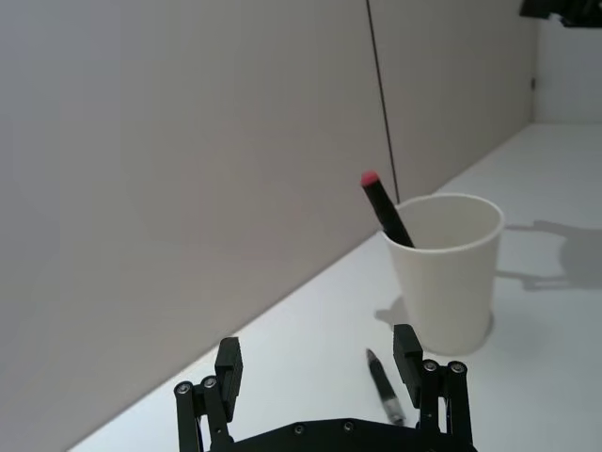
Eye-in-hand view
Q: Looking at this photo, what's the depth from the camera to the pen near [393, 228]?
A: Approximately 11.0 inches.
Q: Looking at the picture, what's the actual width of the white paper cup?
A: Approximately 2.9 inches.
